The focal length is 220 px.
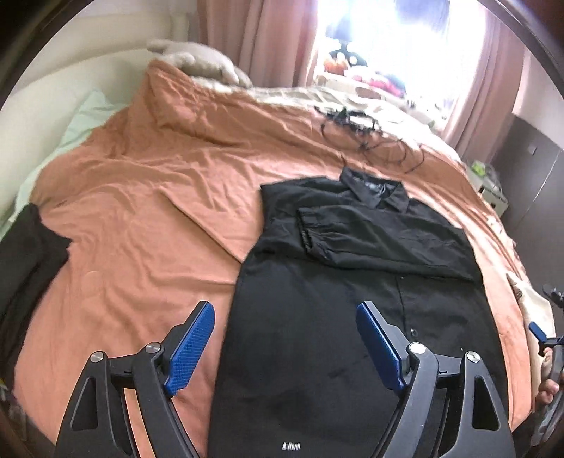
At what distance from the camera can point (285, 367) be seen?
0.682 ft

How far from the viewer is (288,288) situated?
0.28 meters

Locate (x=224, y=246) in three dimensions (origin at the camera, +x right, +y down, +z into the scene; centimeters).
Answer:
(-8.5, 0.3, 31.4)

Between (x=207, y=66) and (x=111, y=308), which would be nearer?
(x=111, y=308)

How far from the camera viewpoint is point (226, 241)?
0.33m

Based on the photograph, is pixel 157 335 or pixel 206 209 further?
pixel 206 209

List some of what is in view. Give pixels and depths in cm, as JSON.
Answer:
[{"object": "blanket", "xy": [140, 211], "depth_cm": 34.2}, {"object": "shirt", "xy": [353, 281], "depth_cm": 30.1}]

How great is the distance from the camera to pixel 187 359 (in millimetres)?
75

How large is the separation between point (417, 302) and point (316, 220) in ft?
0.71

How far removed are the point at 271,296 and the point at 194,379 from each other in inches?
5.51

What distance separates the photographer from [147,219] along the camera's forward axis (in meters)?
0.33

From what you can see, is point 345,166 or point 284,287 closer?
point 284,287

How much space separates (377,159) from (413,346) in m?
0.67

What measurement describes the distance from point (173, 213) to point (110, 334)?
0.23m

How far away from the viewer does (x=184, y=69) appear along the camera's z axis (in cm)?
55.0

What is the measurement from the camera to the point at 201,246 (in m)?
0.31

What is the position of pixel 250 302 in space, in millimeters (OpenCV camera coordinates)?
(-38, 71, 255)

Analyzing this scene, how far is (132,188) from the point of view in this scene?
0.38 metres
